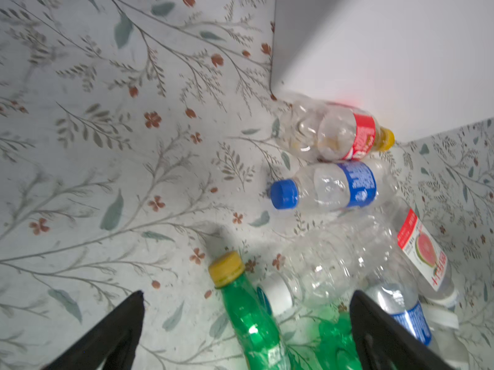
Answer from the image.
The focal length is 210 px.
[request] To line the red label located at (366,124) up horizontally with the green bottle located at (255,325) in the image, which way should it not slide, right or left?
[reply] Right
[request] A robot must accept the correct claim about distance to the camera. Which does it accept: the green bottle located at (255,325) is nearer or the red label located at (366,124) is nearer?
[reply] The green bottle is nearer
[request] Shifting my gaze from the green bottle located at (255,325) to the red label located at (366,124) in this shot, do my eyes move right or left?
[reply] Right
